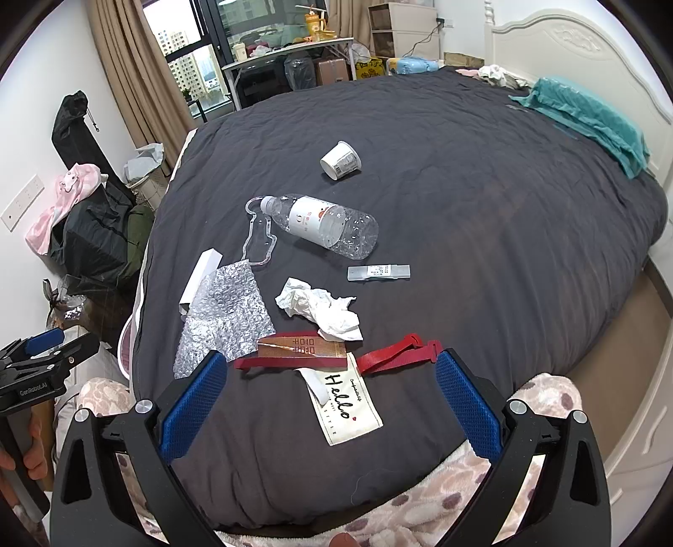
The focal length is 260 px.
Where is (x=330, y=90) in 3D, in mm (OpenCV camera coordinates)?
(-5, -897, 972)

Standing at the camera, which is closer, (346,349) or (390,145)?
(346,349)

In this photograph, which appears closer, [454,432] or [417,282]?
[454,432]

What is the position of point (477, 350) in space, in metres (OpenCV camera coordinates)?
(0.168, 0.079, 0.259)

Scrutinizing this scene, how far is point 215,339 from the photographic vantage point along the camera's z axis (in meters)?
0.301

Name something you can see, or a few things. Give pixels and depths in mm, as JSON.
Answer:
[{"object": "dark bedspread", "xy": [463, 211], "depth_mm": 387}, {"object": "bottle", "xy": [324, 225], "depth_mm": 337}]

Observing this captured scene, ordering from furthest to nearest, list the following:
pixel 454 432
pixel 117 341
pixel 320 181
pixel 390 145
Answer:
pixel 117 341 → pixel 390 145 → pixel 320 181 → pixel 454 432

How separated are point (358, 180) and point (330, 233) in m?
0.196

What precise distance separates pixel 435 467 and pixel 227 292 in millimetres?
334

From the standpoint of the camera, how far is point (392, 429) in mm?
231

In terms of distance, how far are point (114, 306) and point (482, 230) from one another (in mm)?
1246

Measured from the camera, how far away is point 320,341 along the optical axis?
28.9 cm

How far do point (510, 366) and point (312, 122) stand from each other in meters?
0.813

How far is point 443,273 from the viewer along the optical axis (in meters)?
0.323

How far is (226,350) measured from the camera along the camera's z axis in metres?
0.295

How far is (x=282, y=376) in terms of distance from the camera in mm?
275

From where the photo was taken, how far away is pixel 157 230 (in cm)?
44.1

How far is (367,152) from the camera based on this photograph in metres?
0.540
